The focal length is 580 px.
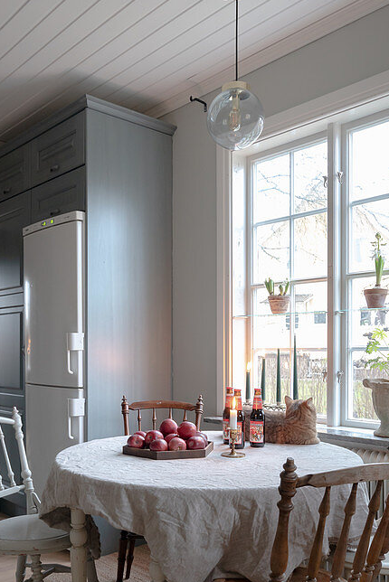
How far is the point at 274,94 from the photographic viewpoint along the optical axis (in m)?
3.28

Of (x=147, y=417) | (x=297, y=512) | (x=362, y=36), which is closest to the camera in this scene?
(x=297, y=512)

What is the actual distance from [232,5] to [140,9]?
0.42 meters

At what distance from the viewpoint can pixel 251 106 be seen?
7.19 ft

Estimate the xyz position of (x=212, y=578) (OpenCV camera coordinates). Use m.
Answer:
(0.05, 0.85, 1.62)

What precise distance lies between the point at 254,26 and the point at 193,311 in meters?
1.57

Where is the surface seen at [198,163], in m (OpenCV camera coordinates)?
(0.02, -0.77, 3.67)

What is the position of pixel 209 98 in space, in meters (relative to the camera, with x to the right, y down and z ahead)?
(0.09, -1.14, 3.64)

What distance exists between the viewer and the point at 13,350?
3947 millimetres

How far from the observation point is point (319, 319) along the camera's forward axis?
3.07 meters

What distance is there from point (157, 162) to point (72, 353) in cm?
135

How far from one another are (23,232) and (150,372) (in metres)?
1.26

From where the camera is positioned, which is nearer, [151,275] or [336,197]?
[336,197]

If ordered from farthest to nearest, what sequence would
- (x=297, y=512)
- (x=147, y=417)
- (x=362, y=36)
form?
1. (x=147, y=417)
2. (x=362, y=36)
3. (x=297, y=512)

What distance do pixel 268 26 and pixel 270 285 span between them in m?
1.27

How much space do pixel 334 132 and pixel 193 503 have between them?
2146 mm

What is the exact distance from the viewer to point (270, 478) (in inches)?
68.0

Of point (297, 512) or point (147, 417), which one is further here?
point (147, 417)

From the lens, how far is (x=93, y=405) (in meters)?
3.24

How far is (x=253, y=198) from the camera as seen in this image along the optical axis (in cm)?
351

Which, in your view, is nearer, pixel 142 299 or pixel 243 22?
pixel 243 22

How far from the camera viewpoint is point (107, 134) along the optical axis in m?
3.50

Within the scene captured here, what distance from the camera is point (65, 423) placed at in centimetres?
323
